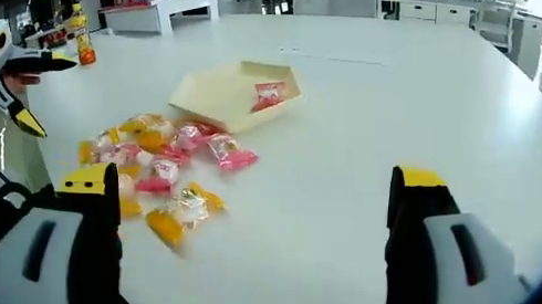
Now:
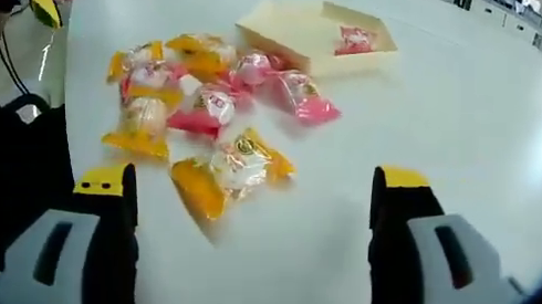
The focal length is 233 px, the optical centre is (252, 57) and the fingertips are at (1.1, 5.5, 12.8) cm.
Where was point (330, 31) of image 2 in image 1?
[248, 88]
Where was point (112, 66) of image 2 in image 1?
[81, 154]
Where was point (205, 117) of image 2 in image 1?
[159, 180]
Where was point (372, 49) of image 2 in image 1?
[281, 99]
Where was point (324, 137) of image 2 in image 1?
[248, 178]
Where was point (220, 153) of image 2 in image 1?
[173, 201]
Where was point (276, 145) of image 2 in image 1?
[212, 190]
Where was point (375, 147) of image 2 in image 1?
[289, 178]
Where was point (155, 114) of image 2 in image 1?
[125, 184]
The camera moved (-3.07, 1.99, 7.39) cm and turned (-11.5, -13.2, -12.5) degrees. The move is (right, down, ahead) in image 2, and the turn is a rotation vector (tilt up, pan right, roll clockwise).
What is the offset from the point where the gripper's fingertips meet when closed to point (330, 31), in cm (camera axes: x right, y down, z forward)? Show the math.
Match in image 1: (248, 88)
Lens distortion: too large to triangulate
Depth ≈ 33.5 cm
Right of the camera ≈ 11.7 cm
Down from the camera ≈ -3.9 cm
Offset = (right, down, depth) - fingertips = (11.7, -3.9, 33.5) - (1.1, 5.5, 12.8) = (10.6, -9.4, 20.7) cm
Is that point where the fingertips would close? no
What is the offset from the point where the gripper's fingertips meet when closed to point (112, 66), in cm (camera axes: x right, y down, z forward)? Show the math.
Match in image 1: (81, 154)
Lens distortion: too large to triangulate
Depth ≈ 22.8 cm
Right of the camera ≈ -15.8 cm
Down from the camera ≈ 1.1 cm
Offset = (right, down, depth) - fingertips = (-15.8, 1.1, 22.8) - (1.1, 5.5, 12.8) = (-16.9, -4.4, 10.0) cm
Is that point where the fingertips would close? no
